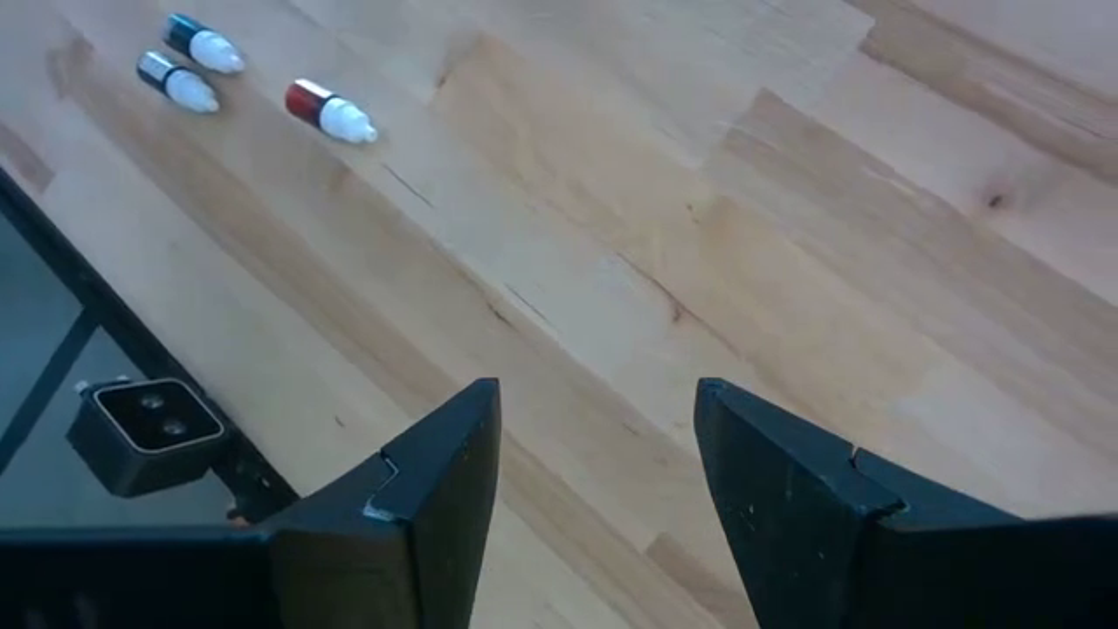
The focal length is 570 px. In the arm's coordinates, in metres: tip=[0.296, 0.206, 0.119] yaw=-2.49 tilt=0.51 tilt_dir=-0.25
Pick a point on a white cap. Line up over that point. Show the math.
White cap: at (343, 121)
Going straight down, the gripper lands at: (687, 368)
Offset right in the image ~ -0.152 m
Offset up in the image ~ 0.111 m
Image right, in the arm's axes = (cos(yaw), sin(yaw)) = (cos(-2.49), sin(-2.49)) = (-0.795, -0.606)
Image up, in the arm's axes = (-sin(yaw), cos(yaw)) = (0.606, -0.795)
Move = offset right * image right + offset up * image up = -0.152 * (-0.795, -0.606) + 0.111 * (0.606, -0.795) = (0.188, 0.004) m
Goal = tip + move = (0.296, 0.206) + (0.188, 0.004) = (0.484, 0.210) m
Length of the move = sqrt(0.188**2 + 0.004**2) = 0.188 m
Lined up before the move (within 0.02 m)? 0.188 >= 0.02, so no
